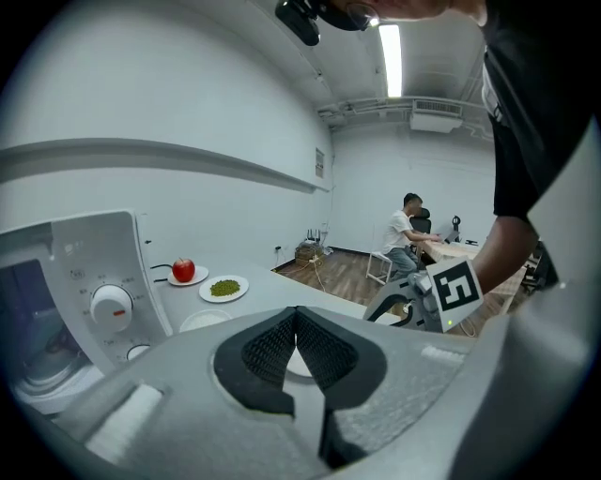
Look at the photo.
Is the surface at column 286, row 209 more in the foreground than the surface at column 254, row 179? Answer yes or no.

No

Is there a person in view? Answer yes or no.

Yes

